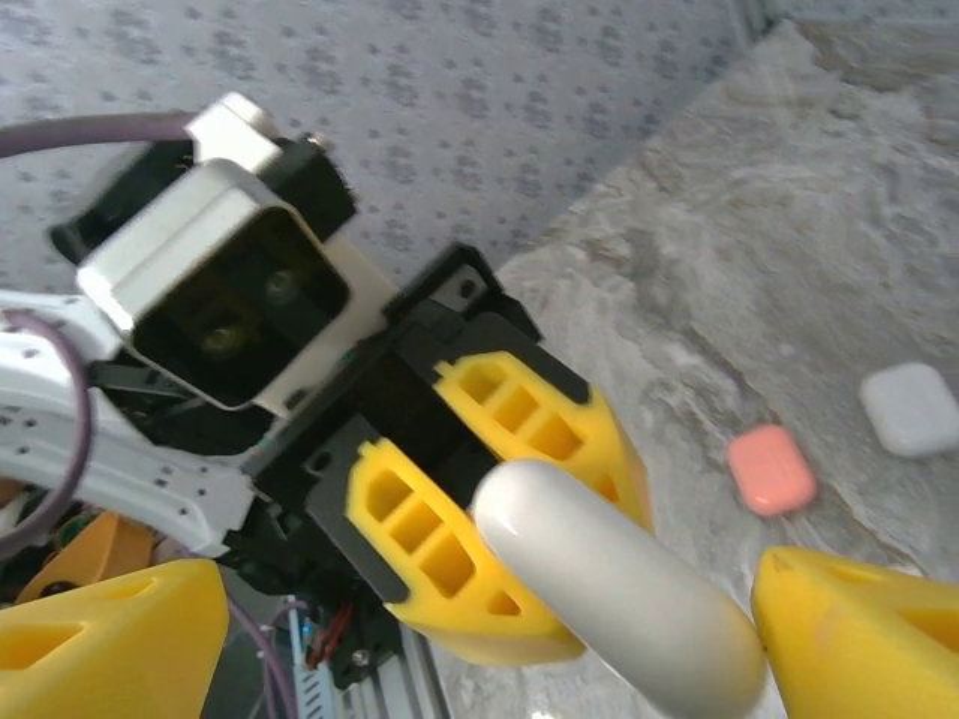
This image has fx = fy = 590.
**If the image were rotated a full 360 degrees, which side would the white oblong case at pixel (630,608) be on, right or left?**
Right

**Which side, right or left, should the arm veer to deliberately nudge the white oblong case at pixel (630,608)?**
Right

